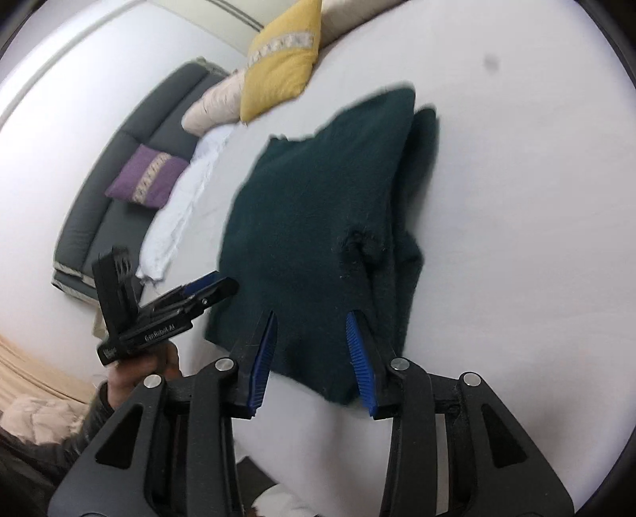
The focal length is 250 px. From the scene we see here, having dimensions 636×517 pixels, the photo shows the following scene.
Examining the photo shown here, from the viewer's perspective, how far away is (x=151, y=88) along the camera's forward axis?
4.809 feet

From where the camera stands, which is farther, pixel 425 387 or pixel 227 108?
pixel 227 108

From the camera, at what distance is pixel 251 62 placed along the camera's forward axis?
541 mm

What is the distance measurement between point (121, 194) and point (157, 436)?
1.51 meters

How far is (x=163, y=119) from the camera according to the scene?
1412 mm

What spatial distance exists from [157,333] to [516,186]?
26.4 centimetres

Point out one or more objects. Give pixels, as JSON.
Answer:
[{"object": "grey sofa", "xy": [99, 173]}, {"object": "garment", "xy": [310, 223]}, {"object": "purple cushion", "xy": [145, 181]}]

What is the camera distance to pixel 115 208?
119.1 cm

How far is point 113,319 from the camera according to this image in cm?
16.2

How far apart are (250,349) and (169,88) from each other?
2.27m

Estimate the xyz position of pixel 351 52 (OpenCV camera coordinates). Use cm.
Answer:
(7.7, -38.4, 34.0)

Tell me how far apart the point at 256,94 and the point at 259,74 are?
66 mm

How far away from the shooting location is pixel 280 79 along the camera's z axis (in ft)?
1.75

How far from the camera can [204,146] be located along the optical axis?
1.12m

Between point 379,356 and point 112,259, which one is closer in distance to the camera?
point 379,356

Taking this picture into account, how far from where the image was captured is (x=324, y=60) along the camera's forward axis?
0.45 meters

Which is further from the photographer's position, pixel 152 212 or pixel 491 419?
pixel 152 212

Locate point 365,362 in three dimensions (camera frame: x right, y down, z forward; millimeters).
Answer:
(19, 36, 76)
